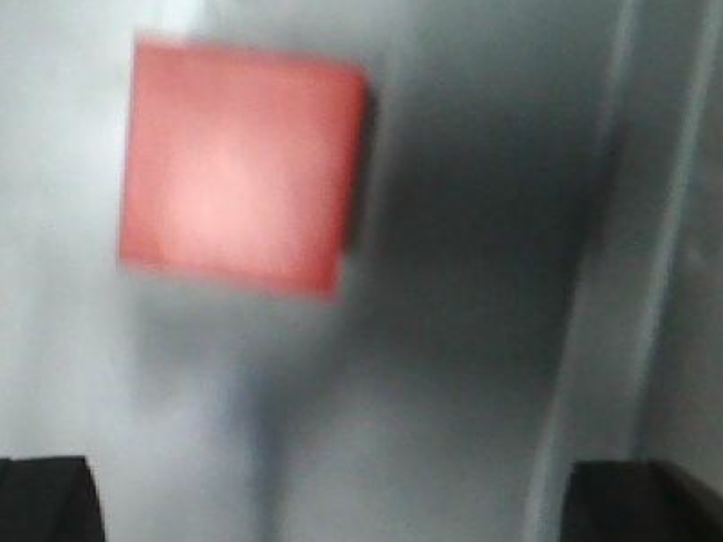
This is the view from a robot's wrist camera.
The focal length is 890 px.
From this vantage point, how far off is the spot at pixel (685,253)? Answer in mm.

Roughly 181 mm.

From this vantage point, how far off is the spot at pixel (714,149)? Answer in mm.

Roughly 177 mm.

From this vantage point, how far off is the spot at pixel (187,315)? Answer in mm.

Roughly 179 mm.

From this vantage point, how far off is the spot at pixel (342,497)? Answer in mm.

Roughly 186 mm.

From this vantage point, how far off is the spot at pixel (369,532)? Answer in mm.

Roughly 187 mm.

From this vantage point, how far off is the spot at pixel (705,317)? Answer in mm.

Roughly 184 mm.

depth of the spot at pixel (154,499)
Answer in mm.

Roughly 186 mm.

